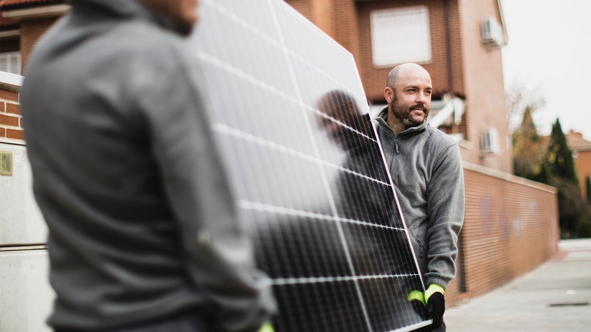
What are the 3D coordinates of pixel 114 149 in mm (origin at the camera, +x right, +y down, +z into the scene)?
(-390, -36, 1457)

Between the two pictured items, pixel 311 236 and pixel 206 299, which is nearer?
pixel 206 299

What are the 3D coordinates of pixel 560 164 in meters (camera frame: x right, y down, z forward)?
(23.31, -0.16, 59.59)

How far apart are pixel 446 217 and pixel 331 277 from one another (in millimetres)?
1517

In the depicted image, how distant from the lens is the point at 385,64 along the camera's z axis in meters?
21.9

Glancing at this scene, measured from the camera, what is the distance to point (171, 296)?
151 centimetres

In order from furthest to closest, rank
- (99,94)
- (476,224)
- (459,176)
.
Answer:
(476,224), (459,176), (99,94)

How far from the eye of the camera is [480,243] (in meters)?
14.9

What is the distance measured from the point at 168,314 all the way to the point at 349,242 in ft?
3.35

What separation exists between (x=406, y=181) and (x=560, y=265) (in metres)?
22.9

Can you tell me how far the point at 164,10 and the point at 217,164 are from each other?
40 cm

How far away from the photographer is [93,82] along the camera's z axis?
4.78ft

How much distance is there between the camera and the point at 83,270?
1529mm

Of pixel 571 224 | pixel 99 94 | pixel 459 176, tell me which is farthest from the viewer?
pixel 571 224

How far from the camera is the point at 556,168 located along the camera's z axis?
5975 cm

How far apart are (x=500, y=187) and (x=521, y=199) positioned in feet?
14.0

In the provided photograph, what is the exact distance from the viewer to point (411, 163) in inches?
148

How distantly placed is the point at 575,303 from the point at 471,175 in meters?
3.21

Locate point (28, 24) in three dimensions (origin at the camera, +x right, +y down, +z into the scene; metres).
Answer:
(-7.78, -4.14, 19.72)

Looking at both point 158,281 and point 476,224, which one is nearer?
point 158,281

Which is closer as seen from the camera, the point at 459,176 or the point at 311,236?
the point at 311,236

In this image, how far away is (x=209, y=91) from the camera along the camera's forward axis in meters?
1.75

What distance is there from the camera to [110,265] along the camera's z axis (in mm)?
1483
